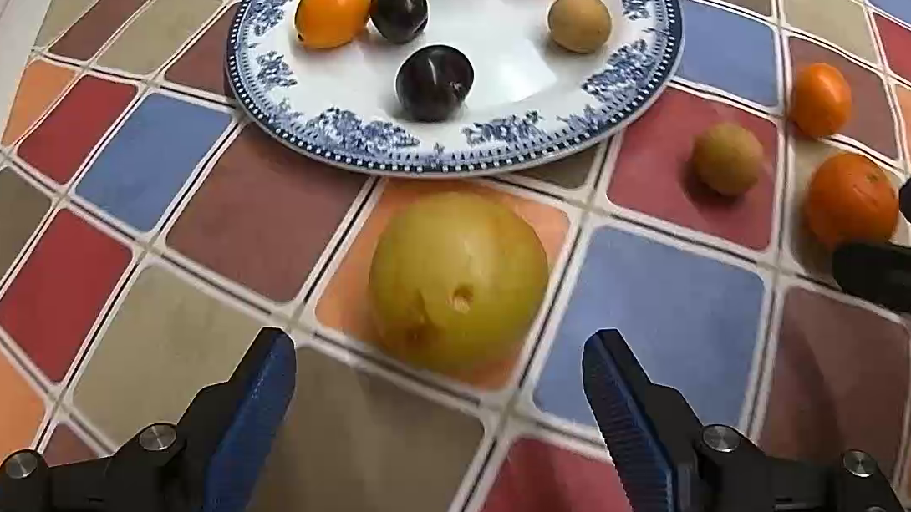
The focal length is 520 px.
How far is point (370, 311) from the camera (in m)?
0.16
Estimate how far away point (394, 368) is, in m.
0.15
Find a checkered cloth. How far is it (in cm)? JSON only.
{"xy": [654, 306], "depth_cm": 15.2}
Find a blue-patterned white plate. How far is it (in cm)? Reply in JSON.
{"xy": [362, 139], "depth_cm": 18.3}
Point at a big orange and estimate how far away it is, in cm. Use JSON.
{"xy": [851, 200], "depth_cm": 13.3}
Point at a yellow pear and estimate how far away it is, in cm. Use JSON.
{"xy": [458, 281], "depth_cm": 11.6}
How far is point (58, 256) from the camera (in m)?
0.18
